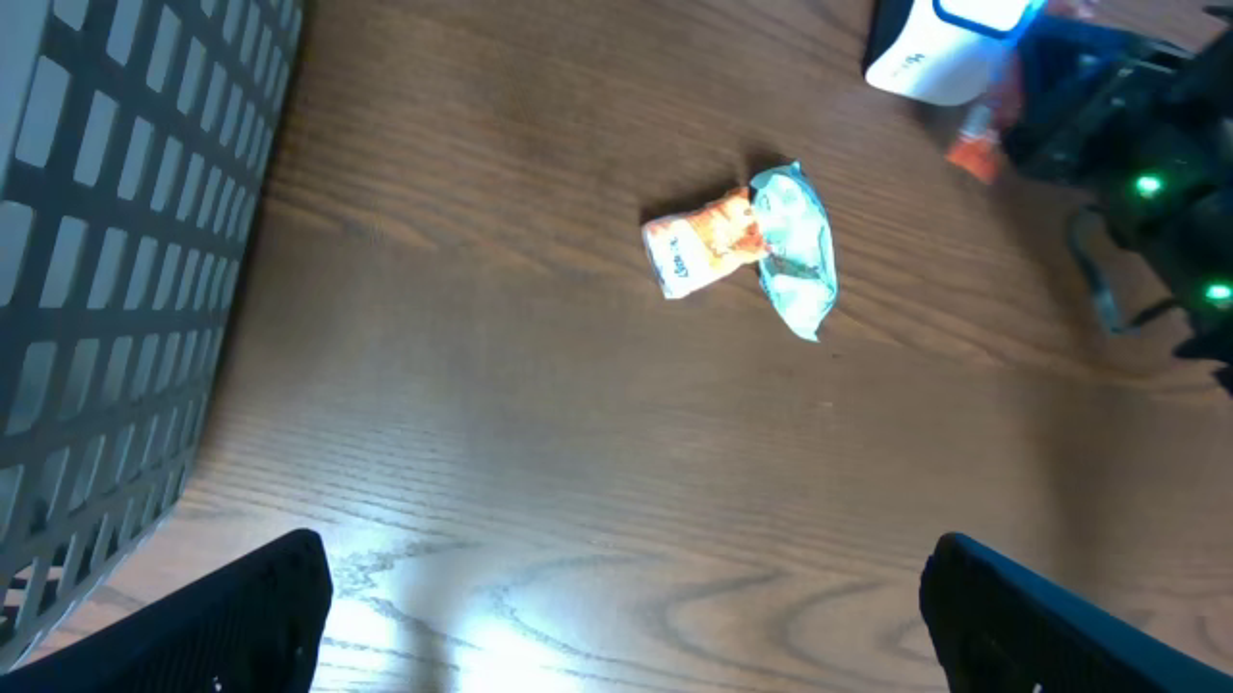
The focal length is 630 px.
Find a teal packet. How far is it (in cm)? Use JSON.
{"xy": [798, 272], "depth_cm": 41.4}
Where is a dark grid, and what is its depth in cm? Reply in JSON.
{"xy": [97, 445], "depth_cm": 21.8}
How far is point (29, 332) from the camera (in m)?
0.166
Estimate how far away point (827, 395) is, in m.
0.460
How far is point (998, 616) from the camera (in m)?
0.078
